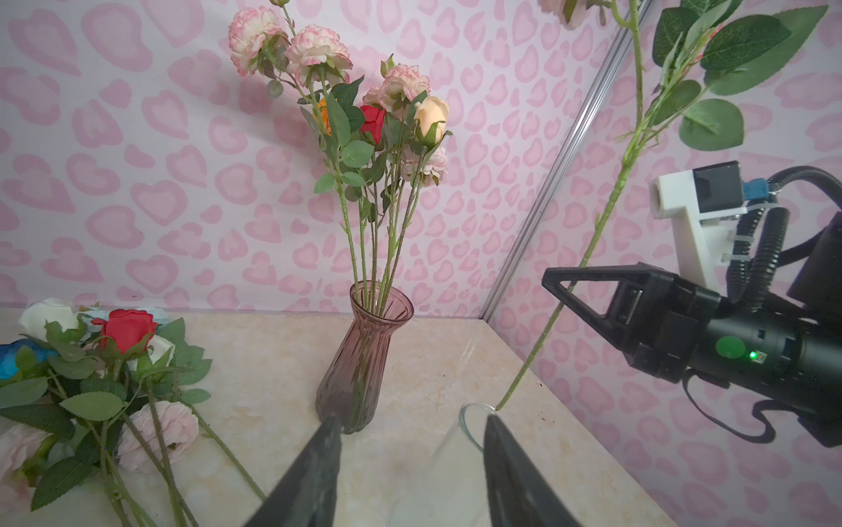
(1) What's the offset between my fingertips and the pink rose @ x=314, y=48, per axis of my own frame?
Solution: left 104 millimeters / up 141 millimeters / forward 343 millimeters
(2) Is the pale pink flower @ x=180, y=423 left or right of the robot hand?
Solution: left
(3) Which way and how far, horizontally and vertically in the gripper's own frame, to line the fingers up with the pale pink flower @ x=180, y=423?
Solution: left 277 millimeters / down 237 millimeters
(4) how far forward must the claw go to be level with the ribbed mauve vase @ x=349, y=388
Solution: 255 millimeters
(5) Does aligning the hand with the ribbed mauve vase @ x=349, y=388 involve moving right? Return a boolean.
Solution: false
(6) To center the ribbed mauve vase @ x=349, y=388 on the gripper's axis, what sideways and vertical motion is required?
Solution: left 86 millimeters / down 266 millimeters
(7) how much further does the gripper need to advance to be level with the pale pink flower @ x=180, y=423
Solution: 182 millimeters
